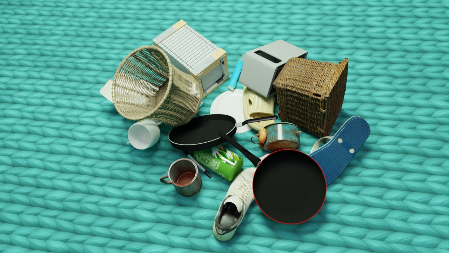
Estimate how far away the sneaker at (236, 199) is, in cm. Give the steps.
Edges: (254, 167), (218, 239)
Actual size across the line of sight ≈ 23.8 cm
Apparent size = sqrt((254 - 218)^2 + (239 - 167)^2) = 80 px
Focal length ≈ 320 px
Depth = focal length * actual size / apparent size = 320 * 23.8 / 80 = 95.2 cm
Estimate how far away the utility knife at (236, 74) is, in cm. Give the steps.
Edges: (243, 53), (230, 90)
Actual size across the line of sight ≈ 15.1 cm
Apparent size = sqrt((243 - 230)^2 + (90 - 53)^2) = 39 px
Depth = focal length * actual size / apparent size = 320 * 15.1 / 39 = 123.9 cm
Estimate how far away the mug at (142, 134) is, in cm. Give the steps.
Edges: (127, 134), (160, 134)
Actual size across the line of sight ≈ 11.1 cm
Apparent size = 160 - 127 = 33 px
Depth = focal length * actual size / apparent size = 320 * 11.1 / 33 = 107.6 cm
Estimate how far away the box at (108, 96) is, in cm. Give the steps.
Edges: (107, 80), (158, 125)
Actual size across the line of sight ≈ 24.1 cm
Apparent size = sqrt((158 - 107)^2 + (125 - 80)^2) = 68 px
Depth = focal length * actual size / apparent size = 320 * 24.1 / 68 = 113.4 cm
